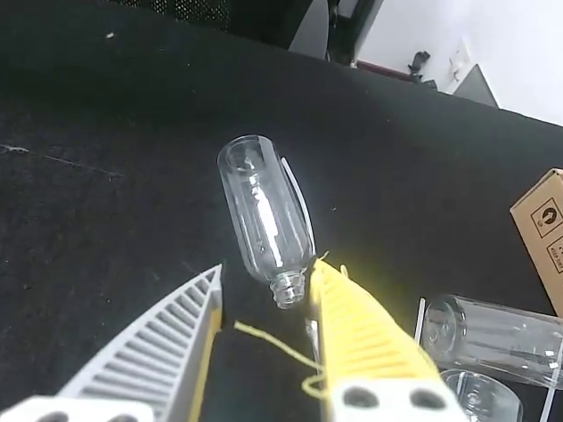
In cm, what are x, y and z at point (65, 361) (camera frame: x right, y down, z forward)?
(-12.0, 8.3, 22.3)

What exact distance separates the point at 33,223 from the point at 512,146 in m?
0.45

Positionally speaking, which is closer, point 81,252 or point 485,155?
point 81,252

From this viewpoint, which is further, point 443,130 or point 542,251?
point 443,130

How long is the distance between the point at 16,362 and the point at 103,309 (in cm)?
5.1

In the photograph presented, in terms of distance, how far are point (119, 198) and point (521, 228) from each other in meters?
0.33

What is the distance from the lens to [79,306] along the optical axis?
0.805 feet

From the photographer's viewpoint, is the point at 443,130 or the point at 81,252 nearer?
the point at 81,252

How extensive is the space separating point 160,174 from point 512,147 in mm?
361

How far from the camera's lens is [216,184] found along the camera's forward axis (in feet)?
1.11

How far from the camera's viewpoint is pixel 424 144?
41.5 centimetres

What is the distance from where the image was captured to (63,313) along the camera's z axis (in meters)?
0.24

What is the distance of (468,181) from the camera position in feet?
1.25

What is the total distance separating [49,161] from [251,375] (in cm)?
23.6

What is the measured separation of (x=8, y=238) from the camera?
27.2cm

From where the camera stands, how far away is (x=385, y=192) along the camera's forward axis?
0.35 metres

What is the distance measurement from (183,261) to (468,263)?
21.1 cm

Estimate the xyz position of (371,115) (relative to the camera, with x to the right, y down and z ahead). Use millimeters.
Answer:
(98, -104, 437)

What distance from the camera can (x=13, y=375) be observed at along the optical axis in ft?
0.70

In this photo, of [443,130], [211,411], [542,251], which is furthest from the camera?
[443,130]

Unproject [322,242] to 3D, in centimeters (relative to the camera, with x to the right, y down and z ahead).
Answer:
(3.1, 2.4, 30.3)

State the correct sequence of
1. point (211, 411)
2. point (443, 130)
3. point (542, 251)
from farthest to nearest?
point (443, 130), point (542, 251), point (211, 411)

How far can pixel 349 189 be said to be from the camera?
35.2cm
